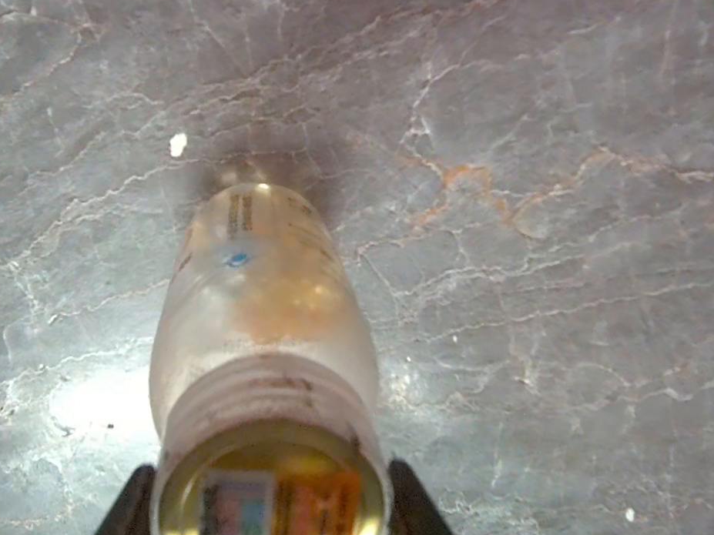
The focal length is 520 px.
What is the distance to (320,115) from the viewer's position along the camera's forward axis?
0.548 ft

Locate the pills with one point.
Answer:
(293, 297)

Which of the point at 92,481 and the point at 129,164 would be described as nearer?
the point at 129,164

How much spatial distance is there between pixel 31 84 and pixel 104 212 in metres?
0.044

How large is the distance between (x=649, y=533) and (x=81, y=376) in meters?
0.244

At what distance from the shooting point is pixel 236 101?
6.27 inches

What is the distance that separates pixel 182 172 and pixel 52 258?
0.176 ft

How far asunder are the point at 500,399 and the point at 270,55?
150 millimetres

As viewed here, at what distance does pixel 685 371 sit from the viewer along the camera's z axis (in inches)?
9.19

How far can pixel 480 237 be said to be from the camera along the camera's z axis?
195 millimetres

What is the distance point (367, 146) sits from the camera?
17.4cm

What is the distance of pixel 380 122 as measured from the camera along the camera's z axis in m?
0.172

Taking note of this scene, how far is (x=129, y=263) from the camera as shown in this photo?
0.558 ft

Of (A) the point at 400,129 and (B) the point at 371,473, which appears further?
(A) the point at 400,129

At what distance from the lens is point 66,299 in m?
0.169

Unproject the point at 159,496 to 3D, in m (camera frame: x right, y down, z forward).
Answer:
(-0.030, 0.032, 0.079)

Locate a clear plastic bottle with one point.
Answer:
(253, 274)

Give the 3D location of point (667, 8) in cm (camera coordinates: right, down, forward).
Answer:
(9.7, -7.9, 17.9)

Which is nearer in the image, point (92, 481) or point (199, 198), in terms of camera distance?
point (199, 198)
